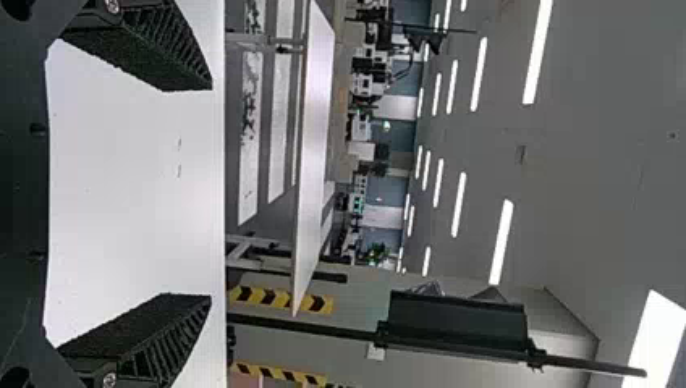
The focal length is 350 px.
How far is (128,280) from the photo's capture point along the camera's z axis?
400mm

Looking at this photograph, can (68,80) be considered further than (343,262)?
No

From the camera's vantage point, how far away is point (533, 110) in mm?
3941

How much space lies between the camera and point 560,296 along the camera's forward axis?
2.985m

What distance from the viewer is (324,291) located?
2.749 m

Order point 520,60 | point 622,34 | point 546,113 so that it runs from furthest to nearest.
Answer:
point 520,60 → point 546,113 → point 622,34

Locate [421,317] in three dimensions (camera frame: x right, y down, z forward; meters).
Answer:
(0.416, 0.668, 1.862)

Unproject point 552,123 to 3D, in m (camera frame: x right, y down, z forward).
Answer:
(2.078, -0.684, 3.461)

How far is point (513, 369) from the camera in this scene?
8.440 ft

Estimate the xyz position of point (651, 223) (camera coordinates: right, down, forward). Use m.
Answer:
(1.866, 0.192, 2.107)

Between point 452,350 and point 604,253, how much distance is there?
5.122ft

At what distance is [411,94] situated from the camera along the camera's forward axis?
38.376 ft

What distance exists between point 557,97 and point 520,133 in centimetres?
84.8

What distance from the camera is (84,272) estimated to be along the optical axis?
13.23 inches

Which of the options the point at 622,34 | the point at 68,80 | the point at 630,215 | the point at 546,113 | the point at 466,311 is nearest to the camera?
the point at 68,80

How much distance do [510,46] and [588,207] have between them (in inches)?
125.10

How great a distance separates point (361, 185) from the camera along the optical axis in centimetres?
1227.3

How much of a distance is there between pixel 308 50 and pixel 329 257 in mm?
2112

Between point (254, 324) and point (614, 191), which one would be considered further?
point (614, 191)

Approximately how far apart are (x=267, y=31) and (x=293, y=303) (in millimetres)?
2374

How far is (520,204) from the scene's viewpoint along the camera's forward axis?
4001 mm

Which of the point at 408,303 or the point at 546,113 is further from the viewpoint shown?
the point at 546,113

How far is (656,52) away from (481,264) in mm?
3454
